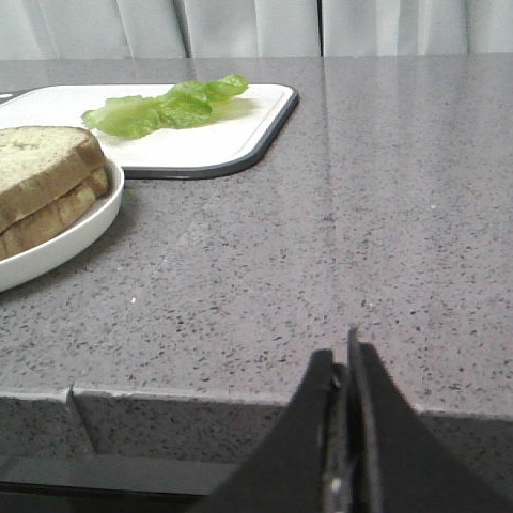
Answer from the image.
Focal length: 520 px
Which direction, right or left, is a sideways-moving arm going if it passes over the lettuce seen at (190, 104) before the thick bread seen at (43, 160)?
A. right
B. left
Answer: B. left
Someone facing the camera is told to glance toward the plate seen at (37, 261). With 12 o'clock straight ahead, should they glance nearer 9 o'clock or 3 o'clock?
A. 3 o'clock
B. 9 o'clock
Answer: A. 3 o'clock
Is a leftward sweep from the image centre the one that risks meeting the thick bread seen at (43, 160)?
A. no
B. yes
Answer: B. yes
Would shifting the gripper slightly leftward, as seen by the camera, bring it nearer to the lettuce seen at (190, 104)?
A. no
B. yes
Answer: B. yes
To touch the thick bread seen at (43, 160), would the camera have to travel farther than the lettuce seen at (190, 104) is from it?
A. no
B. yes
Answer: A. no
